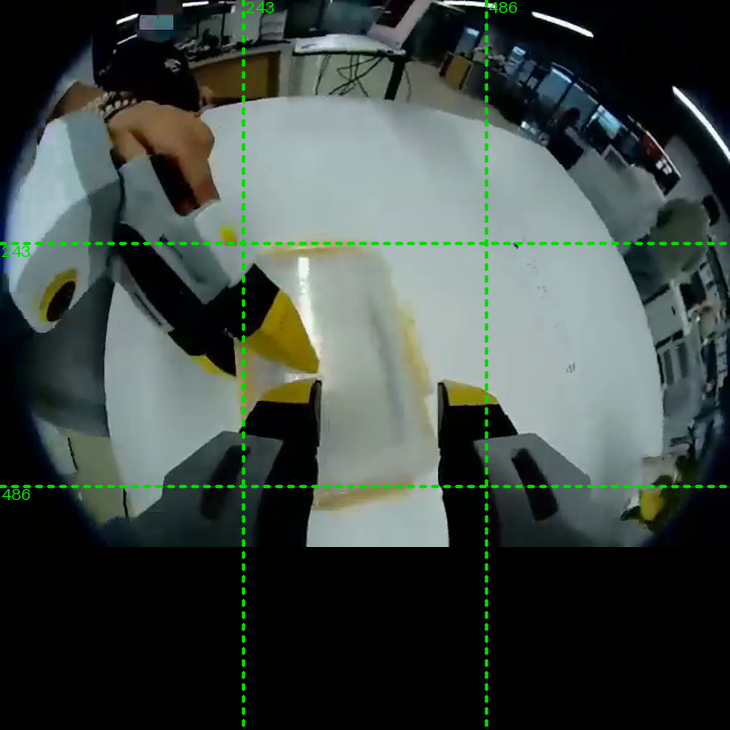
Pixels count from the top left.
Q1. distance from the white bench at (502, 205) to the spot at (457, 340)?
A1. 280mm

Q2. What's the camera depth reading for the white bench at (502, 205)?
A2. 379mm

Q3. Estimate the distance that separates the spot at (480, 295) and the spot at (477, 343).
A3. 62mm

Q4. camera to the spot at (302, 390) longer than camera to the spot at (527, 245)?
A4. No

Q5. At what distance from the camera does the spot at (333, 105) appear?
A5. 455mm

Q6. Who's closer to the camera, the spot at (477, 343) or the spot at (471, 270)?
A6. The spot at (477, 343)

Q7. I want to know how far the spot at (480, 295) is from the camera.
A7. 272mm

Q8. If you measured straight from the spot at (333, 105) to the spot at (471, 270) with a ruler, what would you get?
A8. 482mm

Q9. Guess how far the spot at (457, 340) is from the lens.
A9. 239mm

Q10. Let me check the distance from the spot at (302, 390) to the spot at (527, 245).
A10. 392mm

